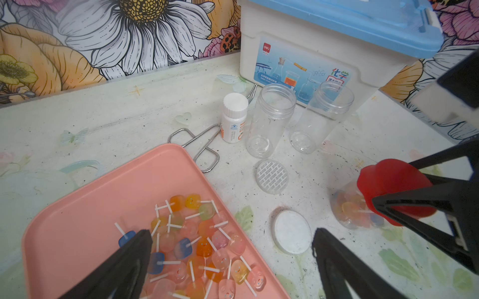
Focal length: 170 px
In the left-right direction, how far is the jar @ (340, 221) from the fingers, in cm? Right: 16cm
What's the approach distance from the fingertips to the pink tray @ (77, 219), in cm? 10cm
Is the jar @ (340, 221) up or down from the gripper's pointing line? Down
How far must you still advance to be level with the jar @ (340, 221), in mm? 118mm
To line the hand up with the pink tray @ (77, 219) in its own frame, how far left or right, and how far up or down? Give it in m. Left: 0.22m, down: 0.10m
